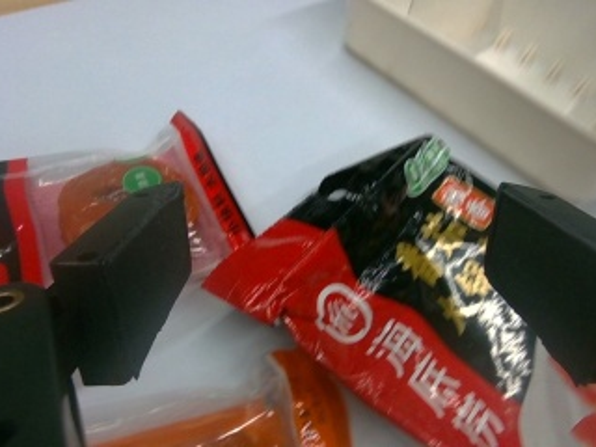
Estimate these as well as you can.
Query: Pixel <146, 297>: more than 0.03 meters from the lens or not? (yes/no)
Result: Yes
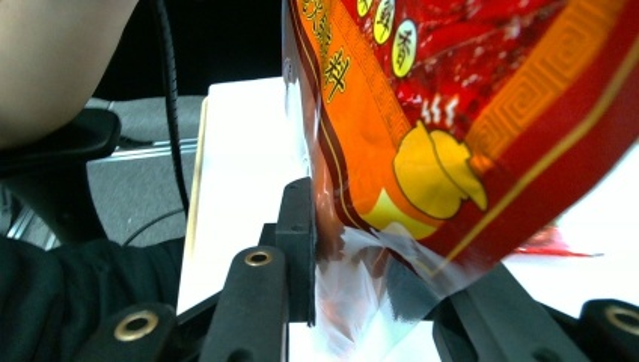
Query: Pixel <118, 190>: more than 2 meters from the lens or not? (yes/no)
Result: No
